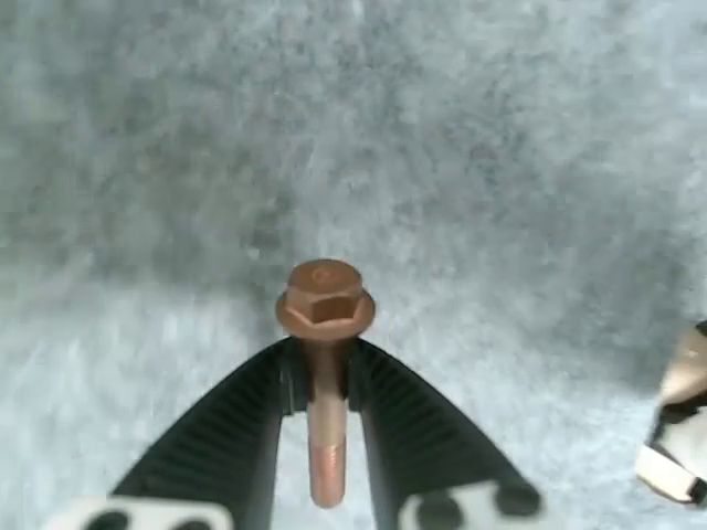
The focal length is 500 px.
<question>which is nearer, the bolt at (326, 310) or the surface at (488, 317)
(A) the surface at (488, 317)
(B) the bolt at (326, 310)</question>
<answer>(B) the bolt at (326, 310)</answer>
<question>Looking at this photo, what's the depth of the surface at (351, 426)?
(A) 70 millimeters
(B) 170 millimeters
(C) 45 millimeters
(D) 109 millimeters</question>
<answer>(B) 170 millimeters</answer>
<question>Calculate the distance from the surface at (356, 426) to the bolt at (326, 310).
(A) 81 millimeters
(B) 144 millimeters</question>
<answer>(A) 81 millimeters</answer>
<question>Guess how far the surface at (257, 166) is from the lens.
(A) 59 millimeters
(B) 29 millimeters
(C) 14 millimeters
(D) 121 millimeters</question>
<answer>(D) 121 millimeters</answer>
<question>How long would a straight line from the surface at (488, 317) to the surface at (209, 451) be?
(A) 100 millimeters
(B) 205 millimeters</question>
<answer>(A) 100 millimeters</answer>
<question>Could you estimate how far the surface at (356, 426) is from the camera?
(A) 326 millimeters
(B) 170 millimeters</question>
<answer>(B) 170 millimeters</answer>
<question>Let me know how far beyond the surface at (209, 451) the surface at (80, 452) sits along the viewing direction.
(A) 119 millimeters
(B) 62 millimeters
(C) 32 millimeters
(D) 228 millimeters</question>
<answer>(B) 62 millimeters</answer>
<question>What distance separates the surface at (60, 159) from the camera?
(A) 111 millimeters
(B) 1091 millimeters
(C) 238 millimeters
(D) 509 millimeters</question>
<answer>(A) 111 millimeters</answer>
